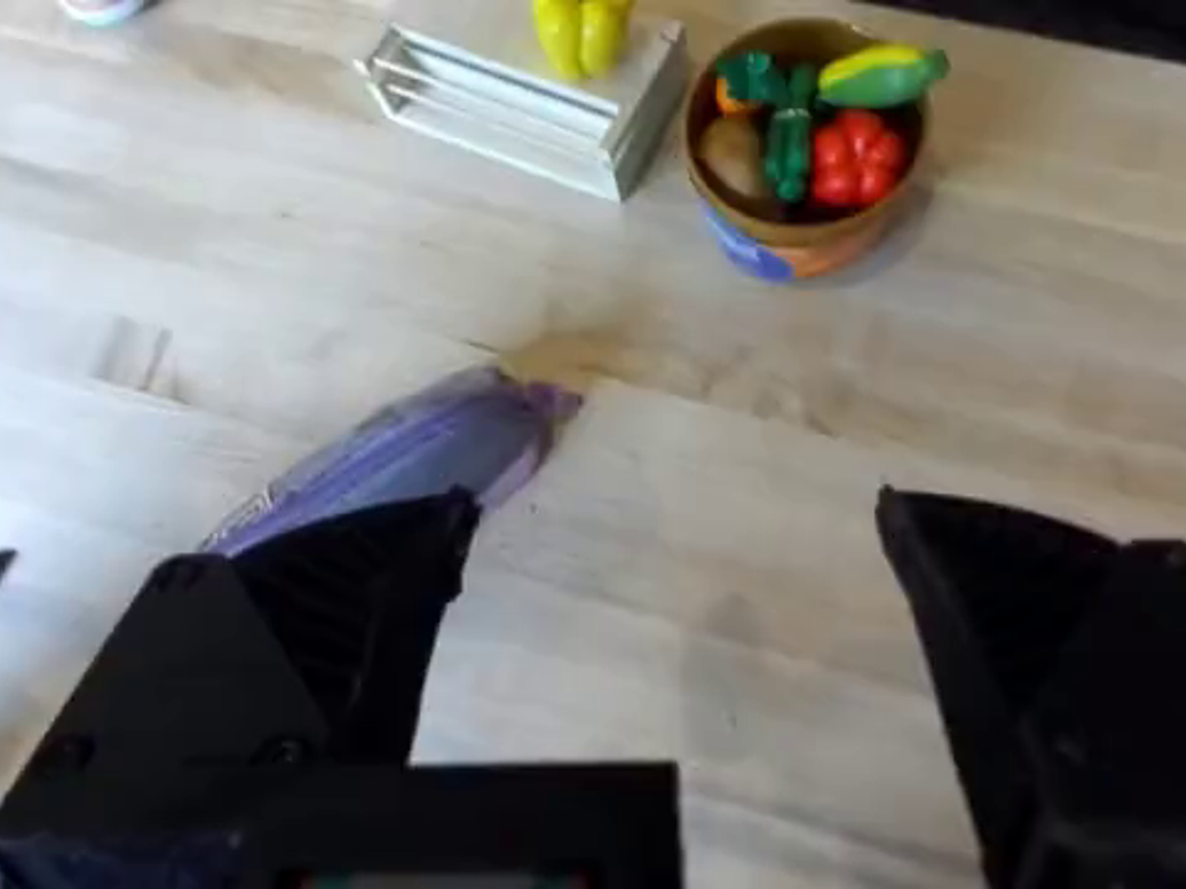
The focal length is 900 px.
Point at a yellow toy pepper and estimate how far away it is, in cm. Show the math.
Position in the image: (594, 35)
Edge pixels: (542, 39), (623, 39)
Size in pixels = 623 - 542 = 81 px
Actual size ≈ 4.8 cm
Depth = focal length · actual size / size in pixels = 900 · 4.8 / 81 = 53.3 cm
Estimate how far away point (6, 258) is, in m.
0.635
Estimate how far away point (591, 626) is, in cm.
54.2
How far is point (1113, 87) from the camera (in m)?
0.604
